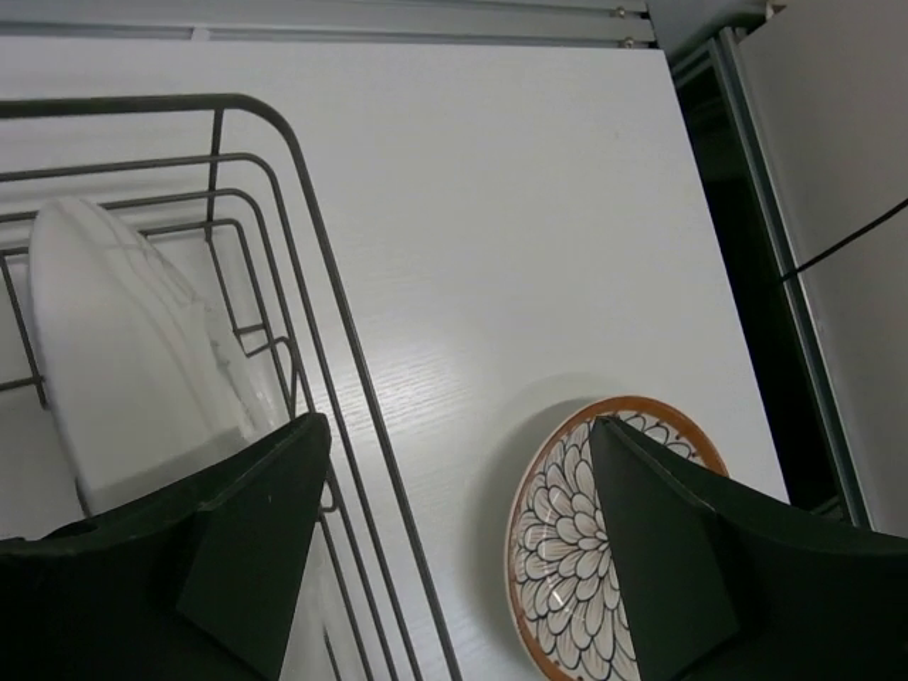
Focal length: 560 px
Input: Should you shift left or right to be lined up with the pale plate at pixel (569, 617)?
Output: right
Input: Would a 10 inches advance of the TCP along its approach vector fall short of the rack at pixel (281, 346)? Answer yes or no.
Output: no
Input: How much further along its pointing direction must the tool tip go to reach the level of the pale plate at pixel (569, 617) in inches?
Output: approx. 1 inch
Input: How much do the fingers need to go left or right to get in line with the rack in inches?
Output: 4 inches to the left
